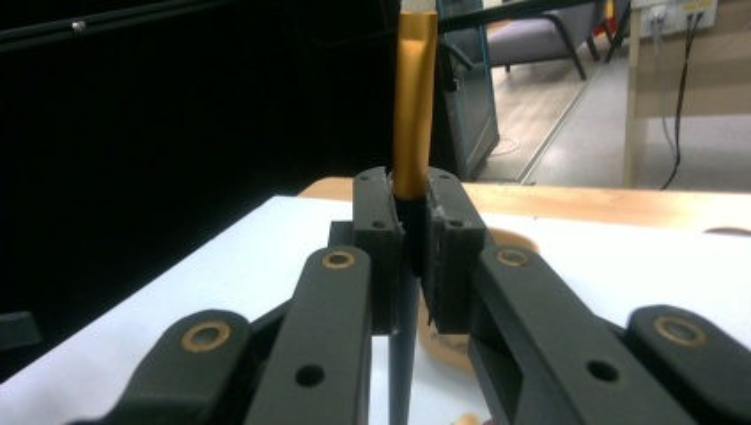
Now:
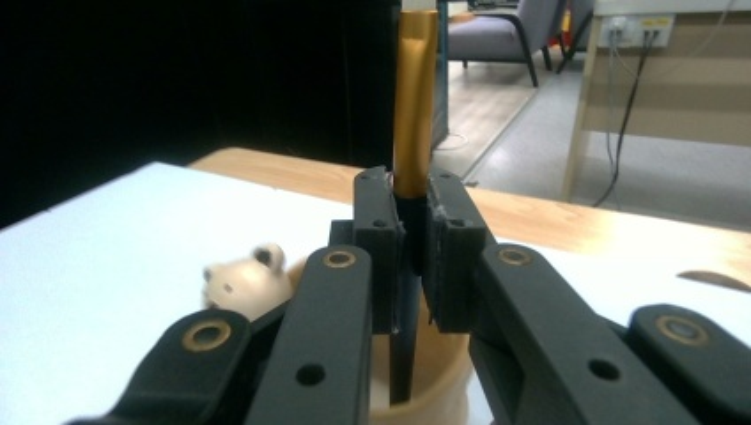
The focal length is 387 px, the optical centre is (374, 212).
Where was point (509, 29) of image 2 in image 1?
[548, 27]
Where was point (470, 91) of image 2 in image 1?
[516, 94]
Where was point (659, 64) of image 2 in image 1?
[708, 44]
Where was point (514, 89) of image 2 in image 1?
[561, 85]
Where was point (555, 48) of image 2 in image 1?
[600, 37]
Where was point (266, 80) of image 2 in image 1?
[328, 115]
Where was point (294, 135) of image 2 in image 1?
[357, 160]
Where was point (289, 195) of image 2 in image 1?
hidden
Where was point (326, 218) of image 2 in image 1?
hidden
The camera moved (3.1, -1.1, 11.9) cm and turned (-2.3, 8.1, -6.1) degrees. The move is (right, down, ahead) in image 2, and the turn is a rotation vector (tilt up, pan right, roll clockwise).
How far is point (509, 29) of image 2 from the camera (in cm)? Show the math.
Match in image 1: (548, 27)
Lens distortion: small
With the camera's turn undone = (548, 27) rotated by (2.3, -8.1, 6.1) degrees = (507, 34)
Shift in y = 34 - 29 = 5 px, too small to triangulate
Depth by eye ≈ 280.1 cm
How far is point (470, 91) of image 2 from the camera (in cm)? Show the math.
Match in image 1: (516, 94)
Lens distortion: small
With the camera's turn undone = (516, 94) rotated by (2.3, -8.1, 6.1) degrees = (470, 95)
Shift in y = 95 - 91 = 4 px, too small to triangulate
Depth by eye ≈ 297.3 cm
